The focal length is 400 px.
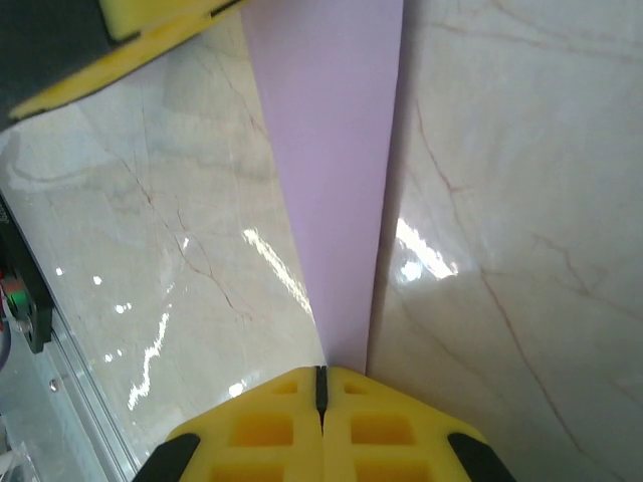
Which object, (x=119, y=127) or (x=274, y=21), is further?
(x=119, y=127)

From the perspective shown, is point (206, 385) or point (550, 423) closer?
point (550, 423)

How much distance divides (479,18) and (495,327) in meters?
0.048

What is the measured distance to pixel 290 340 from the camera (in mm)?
103

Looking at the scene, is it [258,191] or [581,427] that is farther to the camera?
[258,191]

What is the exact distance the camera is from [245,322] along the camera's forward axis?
11.5cm

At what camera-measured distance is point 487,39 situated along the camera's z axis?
0.057m

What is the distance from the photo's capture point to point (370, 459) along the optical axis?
5.8cm

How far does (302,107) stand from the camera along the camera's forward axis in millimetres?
82

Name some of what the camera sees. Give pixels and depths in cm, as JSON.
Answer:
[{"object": "slim lavender strip", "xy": [336, 151], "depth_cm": 7.9}, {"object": "glossy worktop", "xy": [523, 221], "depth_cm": 5.9}]

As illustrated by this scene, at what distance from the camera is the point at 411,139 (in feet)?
0.225

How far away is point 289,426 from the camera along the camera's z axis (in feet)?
0.229

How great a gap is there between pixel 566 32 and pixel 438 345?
0.053m

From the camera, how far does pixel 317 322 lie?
0.092 metres

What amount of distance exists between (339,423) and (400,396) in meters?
0.015

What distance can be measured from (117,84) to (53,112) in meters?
0.074

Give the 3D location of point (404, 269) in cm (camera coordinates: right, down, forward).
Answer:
(1.7, 0.5, 7.5)

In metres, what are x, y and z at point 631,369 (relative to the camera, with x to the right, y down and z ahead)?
(0.044, 0.018, 0.054)
